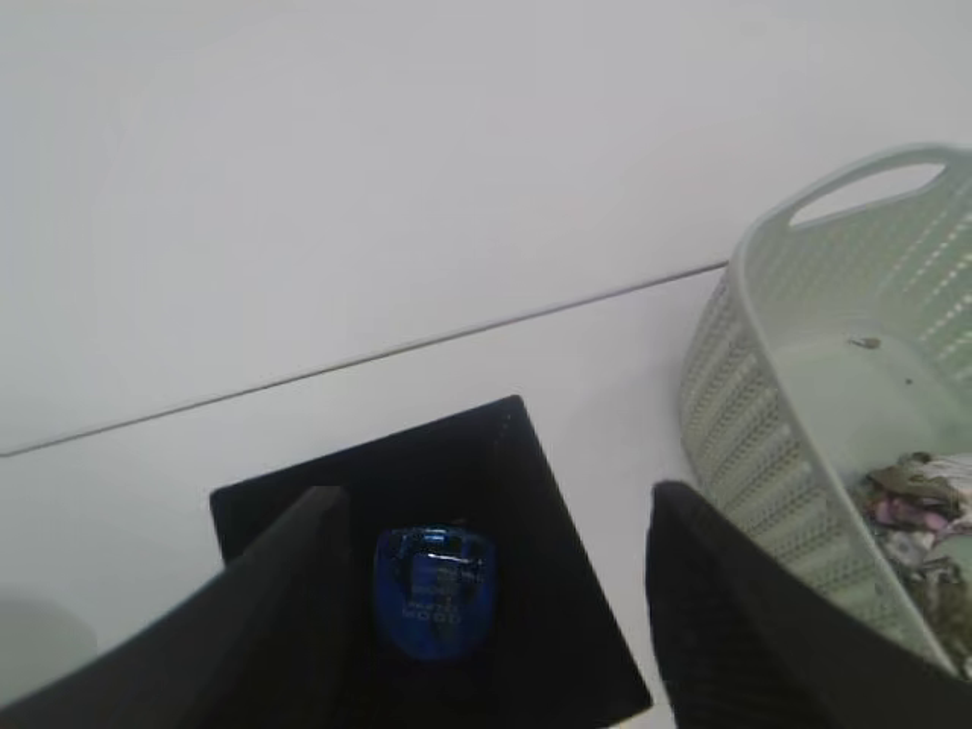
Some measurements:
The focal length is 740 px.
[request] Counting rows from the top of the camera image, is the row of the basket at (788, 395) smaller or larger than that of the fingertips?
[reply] Smaller.
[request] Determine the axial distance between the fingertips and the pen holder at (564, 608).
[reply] 28 mm.
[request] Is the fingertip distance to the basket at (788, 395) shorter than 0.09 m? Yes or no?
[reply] No.
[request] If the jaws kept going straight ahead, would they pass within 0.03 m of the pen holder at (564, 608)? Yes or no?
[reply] No.
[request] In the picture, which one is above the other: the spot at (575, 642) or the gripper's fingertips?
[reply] The gripper's fingertips.
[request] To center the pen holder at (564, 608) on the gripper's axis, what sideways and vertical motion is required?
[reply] Right by 14 mm; down by 39 mm.
